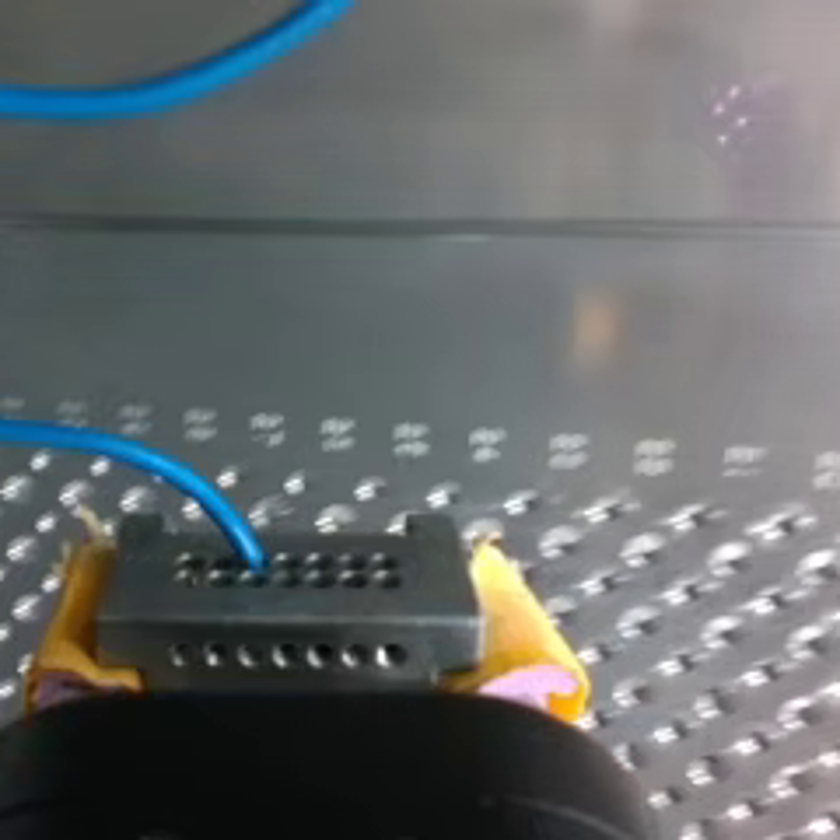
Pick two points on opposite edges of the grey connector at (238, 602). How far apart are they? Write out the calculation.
Physical size ≈ 4.1 cm
Endpoints: (99, 602), (477, 602)
Size in the image = 477 - 99 = 378 px
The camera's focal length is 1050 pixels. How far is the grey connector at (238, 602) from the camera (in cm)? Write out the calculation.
Depth = focal length · physical size / size in the image = 1050 · 4.1 / 378 = 11.4 cm
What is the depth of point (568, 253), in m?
0.25
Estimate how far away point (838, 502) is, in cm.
25.1
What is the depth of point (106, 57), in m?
0.27
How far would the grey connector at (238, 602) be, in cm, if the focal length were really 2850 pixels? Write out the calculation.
Depth = focal length · physical size / size in the image = 2850 · 4.1 / 378 = 30.9 cm
